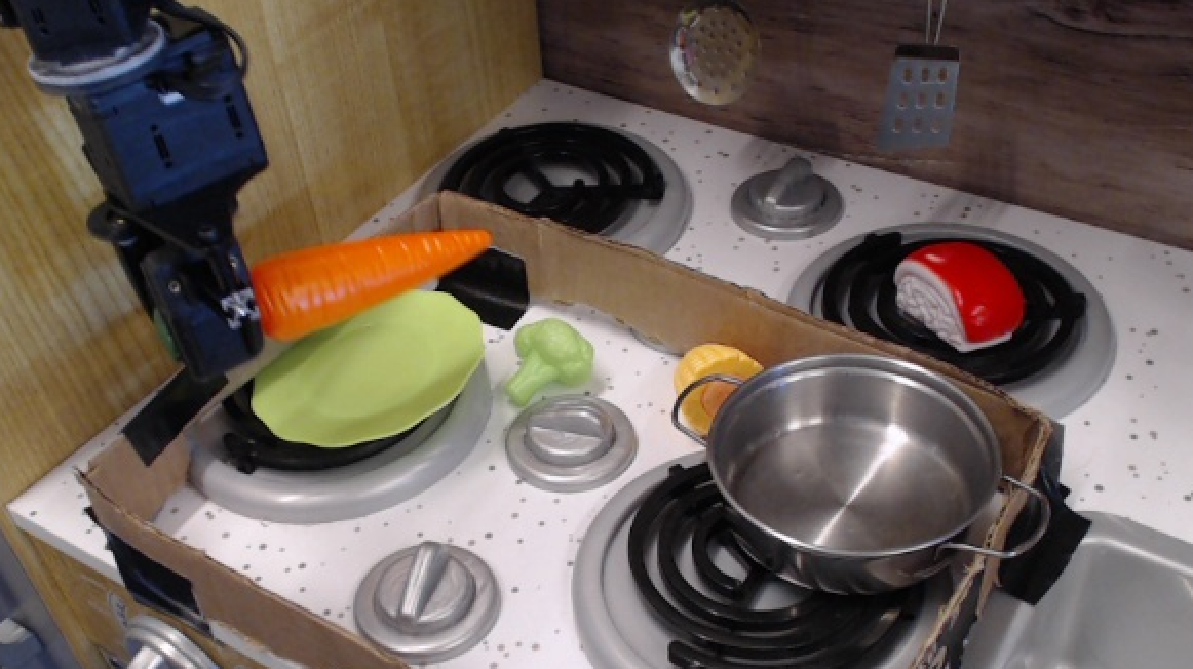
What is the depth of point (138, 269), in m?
0.42
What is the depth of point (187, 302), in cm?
39.5
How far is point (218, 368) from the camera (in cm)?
42.4
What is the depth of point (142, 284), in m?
0.42
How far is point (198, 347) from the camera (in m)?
0.41
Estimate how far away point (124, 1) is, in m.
0.35
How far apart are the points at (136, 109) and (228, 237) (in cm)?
4.7
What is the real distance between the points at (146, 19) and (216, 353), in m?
0.11
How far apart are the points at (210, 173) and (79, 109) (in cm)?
4.1
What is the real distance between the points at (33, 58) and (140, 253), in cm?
7.0
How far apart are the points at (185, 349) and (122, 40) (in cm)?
9.9
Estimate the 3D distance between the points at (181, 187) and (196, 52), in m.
0.04
